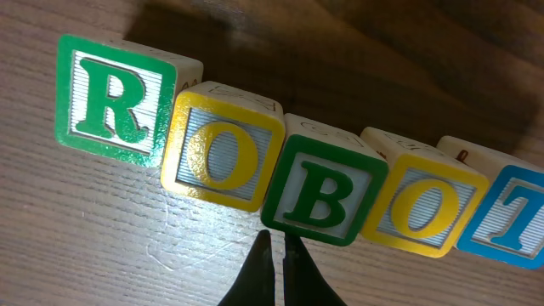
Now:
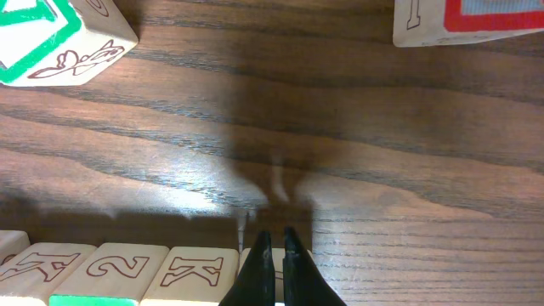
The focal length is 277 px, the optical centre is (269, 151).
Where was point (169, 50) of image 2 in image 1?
out of view
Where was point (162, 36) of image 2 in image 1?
out of view
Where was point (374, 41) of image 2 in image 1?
out of view
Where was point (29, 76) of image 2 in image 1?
out of view
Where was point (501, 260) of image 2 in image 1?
out of view
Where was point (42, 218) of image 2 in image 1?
[229, 51]
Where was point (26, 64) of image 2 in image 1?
out of view
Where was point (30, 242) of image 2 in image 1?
[201, 78]
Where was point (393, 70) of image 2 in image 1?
out of view
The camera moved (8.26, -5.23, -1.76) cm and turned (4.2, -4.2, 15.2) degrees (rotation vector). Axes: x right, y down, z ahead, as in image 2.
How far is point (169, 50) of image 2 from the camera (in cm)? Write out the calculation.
Match in image 1: out of view, so can't triangulate
Depth by eye ~ 9.9 cm
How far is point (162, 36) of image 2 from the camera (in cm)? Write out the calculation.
Match in image 1: out of view, so can't triangulate
Depth by eye ~ 9.8 cm
